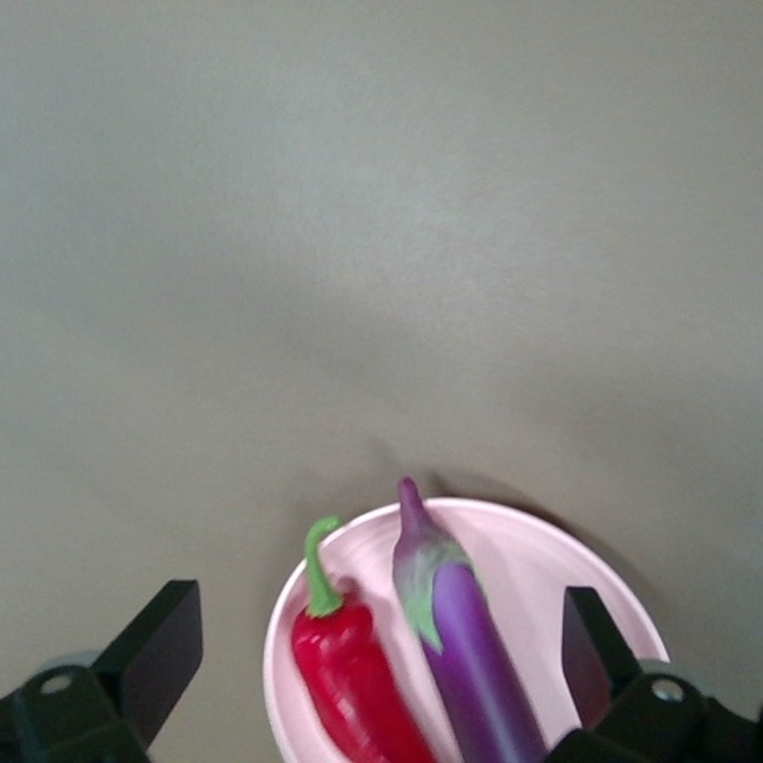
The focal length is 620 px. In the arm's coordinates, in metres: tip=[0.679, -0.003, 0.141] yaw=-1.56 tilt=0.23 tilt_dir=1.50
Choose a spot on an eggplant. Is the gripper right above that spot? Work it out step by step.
Eggplant: pixel (485, 700)
Going straight down, the gripper lands at: (464, 499)
Gap right in the picture ≈ 0.013 m
Gap up in the picture ≈ -0.081 m
Picture right, in the arm's axes = (cos(yaw), sin(yaw)) = (cos(-1.56), sin(-1.56)) = (0.011, -1.000)
Picture up, in the arm's axes = (-sin(yaw), cos(yaw)) = (1.000, 0.011)
Move = gap right × picture right + gap up × picture up = 0.013 × (0.011, -1.000) + (-0.081) × (1.000, 0.011) = (-0.081, -0.014) m
New position = tip + move = (0.679, -0.003) + (-0.081, -0.014) = (0.598, -0.017) m
Distance to move = √((-0.081)² + (-0.014)²) = 0.082 m
Lined up (within 0.02 m)? 0.082 ≥ 0.02, so no
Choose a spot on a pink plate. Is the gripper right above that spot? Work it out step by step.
Pink plate: pixel (528, 560)
Going straight down, the gripper lands at: (464, 499)
Gap right in the picture ≈ 0.030 m
Gap up in the picture ≈ -0.032 m
Picture right, in the arm's axes = (cos(yaw), sin(yaw)) = (cos(-1.56), sin(-1.56)) = (0.011, -1.000)
Picture up, in the arm's axes = (-sin(yaw), cos(yaw)) = (1.000, 0.011)
Move = gap right × picture right + gap up × picture up = 0.030 × (0.011, -1.000) + (-0.032) × (1.000, 0.011) = (-0.032, -0.030) m
New position = tip + move = (0.679, -0.003) + (-0.032, -0.030) = (0.647, -0.033) m
Distance to move = √((-0.032)² + (-0.030)²) = 0.044 m
Lined up (within 0.02 m)? 0.044 ≥ 0.02, so no
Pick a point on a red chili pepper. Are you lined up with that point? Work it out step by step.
Red chili pepper: pixel (361, 708)
Going straight down, the gripper lands at: (464, 499)
Gap right in the picture ≈ -0.049 m
Gap up in the picture ≈ -0.100 m
Picture right, in the arm's axes = (cos(yaw), sin(yaw)) = (cos(-1.56), sin(-1.56)) = (0.011, -1.000)
Picture up, in the arm's axes = (-sin(yaw), cos(yaw)) = (1.000, 0.011)
Move = gap right × picture right + gap up × picture up = -0.049 × (0.011, -1.000) + (-0.100) × (1.000, 0.011) = (-0.101, 0.048) m
New position = tip + move = (0.679, -0.003) + (-0.101, 0.048) = (0.578, 0.045) m
Distance to move = √((-0.101)² + 0.048²) = 0.112 m
Lined up (within 0.02 m)? 0.112 ≥ 0.02, so no
